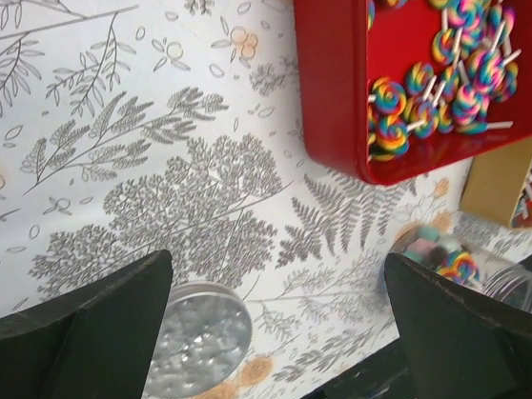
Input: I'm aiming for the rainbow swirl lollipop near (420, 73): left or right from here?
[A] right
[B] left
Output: [A]
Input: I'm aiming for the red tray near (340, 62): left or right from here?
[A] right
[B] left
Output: [A]
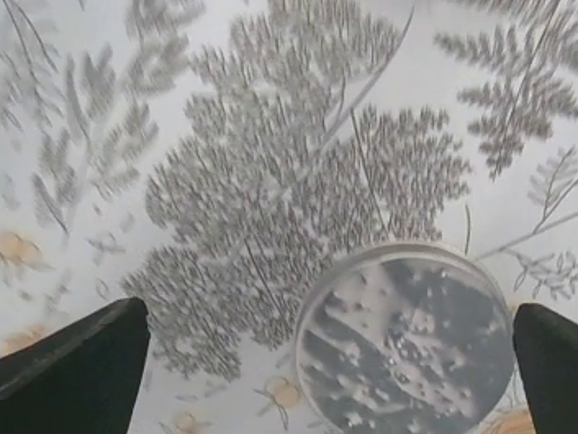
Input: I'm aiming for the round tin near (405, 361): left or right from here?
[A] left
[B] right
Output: [B]
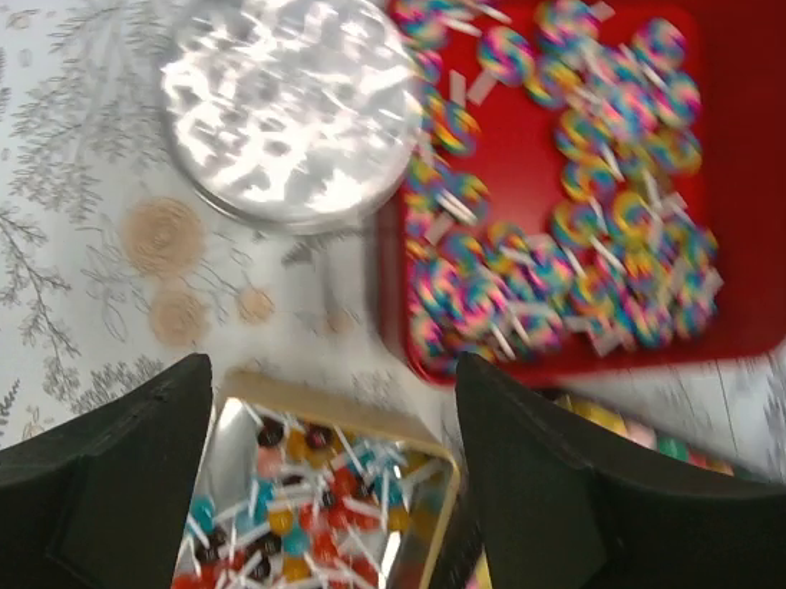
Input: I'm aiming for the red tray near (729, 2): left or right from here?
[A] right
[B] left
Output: [A]
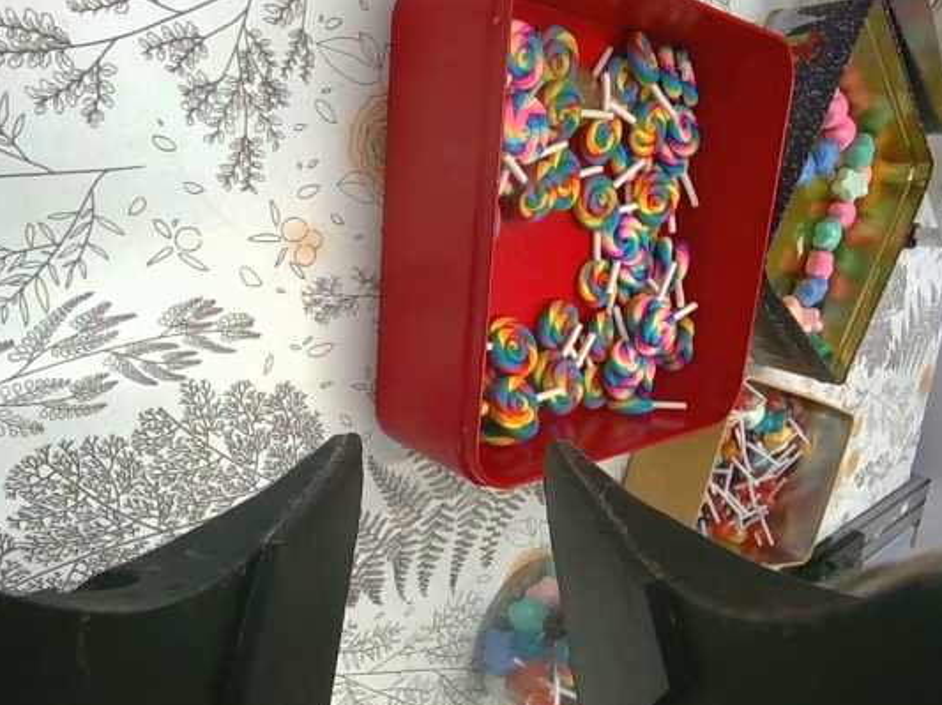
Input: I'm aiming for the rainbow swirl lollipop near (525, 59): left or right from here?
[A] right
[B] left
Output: [A]
